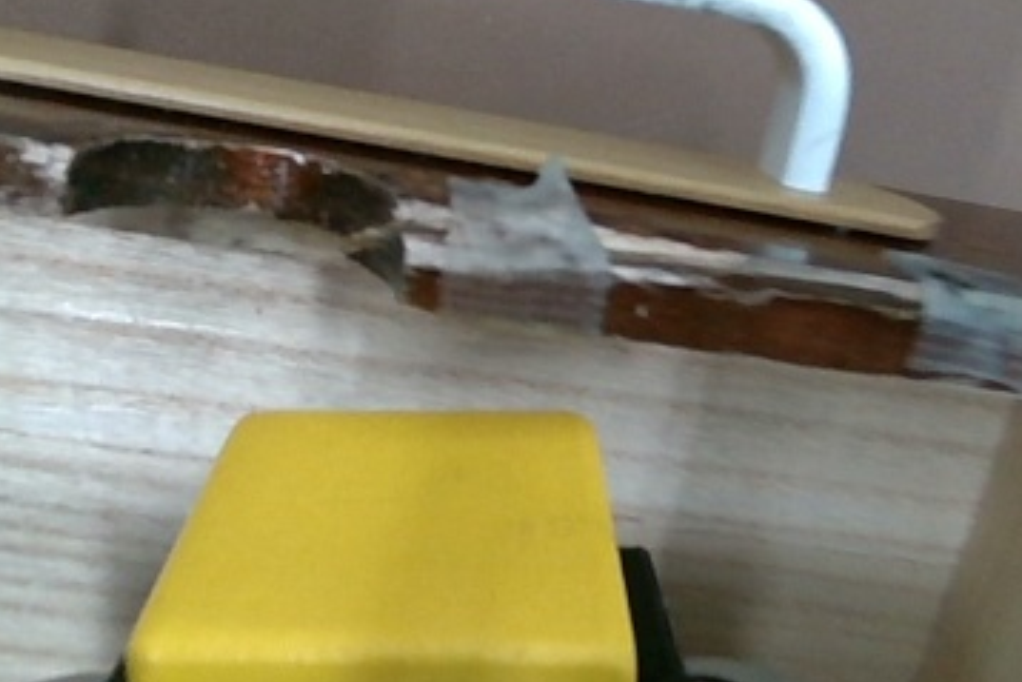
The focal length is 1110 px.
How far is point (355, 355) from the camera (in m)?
0.201
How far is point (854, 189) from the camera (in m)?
0.183
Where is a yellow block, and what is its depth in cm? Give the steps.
Location: (381, 666)
Edge pixels: (129, 647), (632, 647)
Size in pixels = 632 − 129 = 503 px
True size ≈ 4.9 cm
Depth = focal length × true size / size in pixels = 1110 × 4.9 / 503 = 10.8 cm
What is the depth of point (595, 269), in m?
0.132
